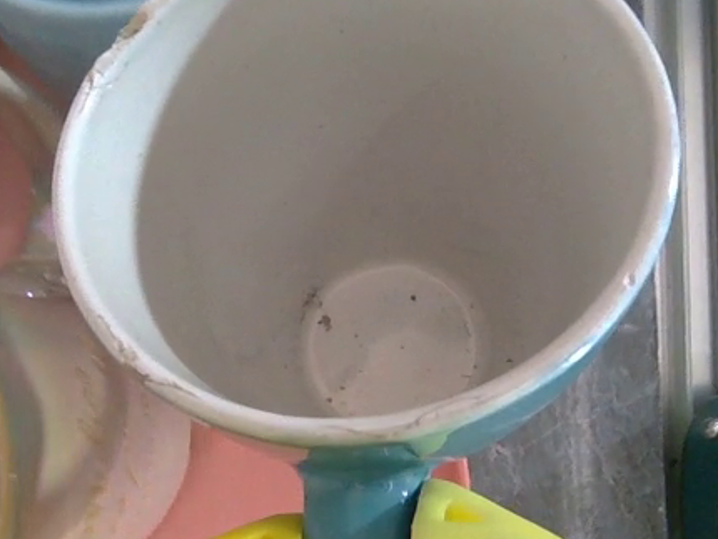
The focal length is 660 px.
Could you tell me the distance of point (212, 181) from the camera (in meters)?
0.11

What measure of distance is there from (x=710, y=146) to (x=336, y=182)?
157 millimetres

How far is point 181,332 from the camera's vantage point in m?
0.10

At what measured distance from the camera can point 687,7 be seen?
232 mm

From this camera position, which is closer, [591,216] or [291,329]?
[591,216]

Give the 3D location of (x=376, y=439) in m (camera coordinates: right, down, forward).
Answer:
(0.002, 0.016, 0.061)

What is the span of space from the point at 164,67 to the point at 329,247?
5.5 cm

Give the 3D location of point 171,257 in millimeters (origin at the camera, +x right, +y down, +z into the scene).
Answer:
(-30, -2, 105)

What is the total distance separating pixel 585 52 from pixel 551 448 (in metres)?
0.15

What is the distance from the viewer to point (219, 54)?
103 millimetres

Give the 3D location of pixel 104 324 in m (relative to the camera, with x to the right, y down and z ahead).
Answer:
(-0.027, 0.006, 0.068)

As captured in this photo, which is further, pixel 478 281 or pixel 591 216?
pixel 478 281

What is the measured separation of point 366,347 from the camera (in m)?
0.14

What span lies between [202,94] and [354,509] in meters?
0.07

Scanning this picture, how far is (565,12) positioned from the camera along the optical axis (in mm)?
90

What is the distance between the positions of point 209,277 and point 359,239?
3.7 centimetres

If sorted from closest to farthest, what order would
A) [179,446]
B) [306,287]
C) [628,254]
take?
[628,254]
[306,287]
[179,446]

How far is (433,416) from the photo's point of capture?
0.202 feet

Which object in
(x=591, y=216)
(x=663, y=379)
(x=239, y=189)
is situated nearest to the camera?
(x=591, y=216)

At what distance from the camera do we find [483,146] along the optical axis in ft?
0.38

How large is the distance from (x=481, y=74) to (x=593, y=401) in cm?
13.7

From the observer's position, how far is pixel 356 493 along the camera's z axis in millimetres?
75

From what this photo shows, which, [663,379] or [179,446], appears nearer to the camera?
[179,446]
